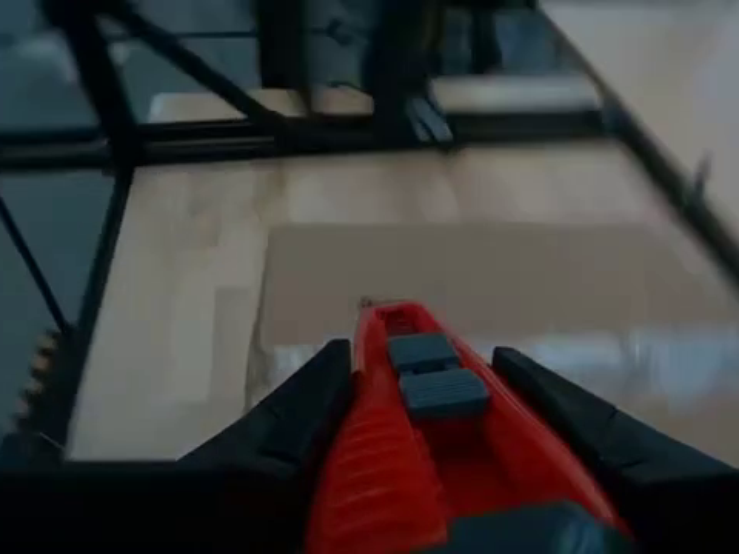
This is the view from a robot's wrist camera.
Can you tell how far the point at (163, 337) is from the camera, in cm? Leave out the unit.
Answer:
51.8
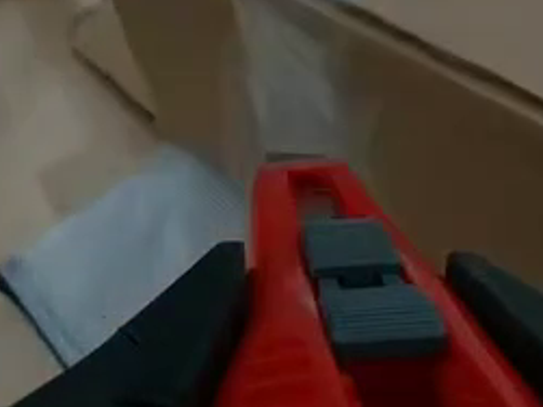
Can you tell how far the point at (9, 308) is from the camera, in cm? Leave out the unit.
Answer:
41.3
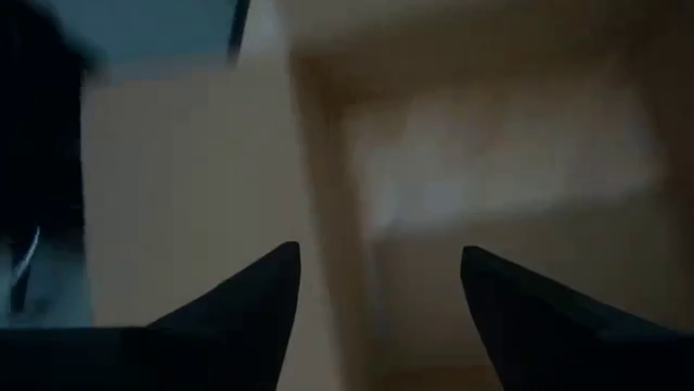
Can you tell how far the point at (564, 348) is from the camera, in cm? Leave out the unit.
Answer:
6.3
